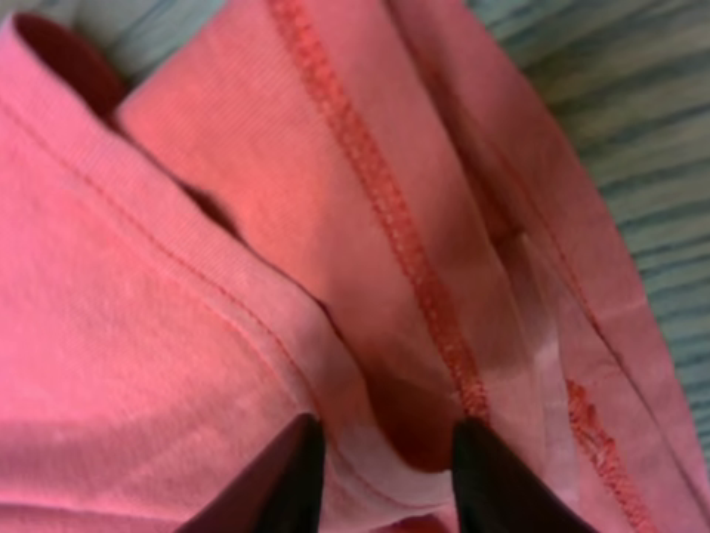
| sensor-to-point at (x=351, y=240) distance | 4.1 inches |
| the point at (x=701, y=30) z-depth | 3.2 inches |
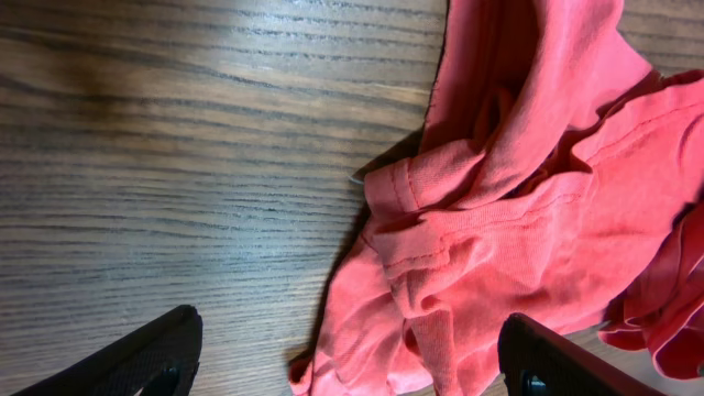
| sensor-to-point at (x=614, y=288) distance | 7.2 inches |
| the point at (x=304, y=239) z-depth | 5.9 inches |
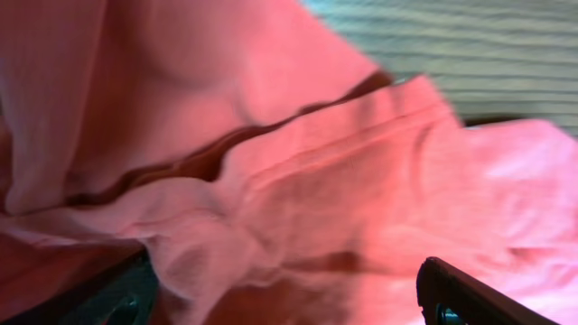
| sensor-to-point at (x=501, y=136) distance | 6.3 inches |
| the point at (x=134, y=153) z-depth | 4.0 inches |
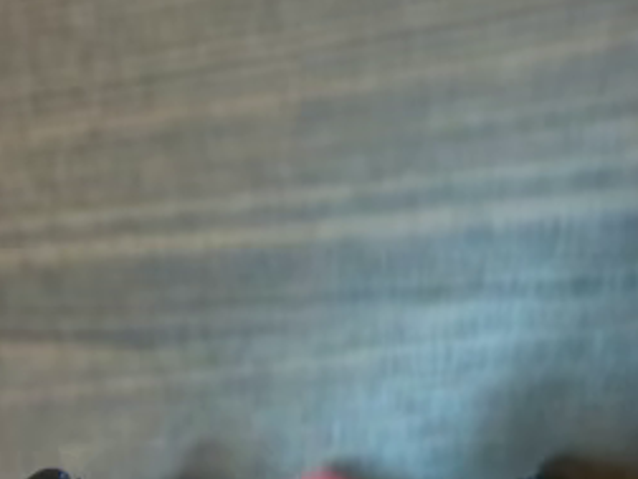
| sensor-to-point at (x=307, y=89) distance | 5.1 inches |
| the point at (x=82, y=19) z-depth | 5.8 inches |
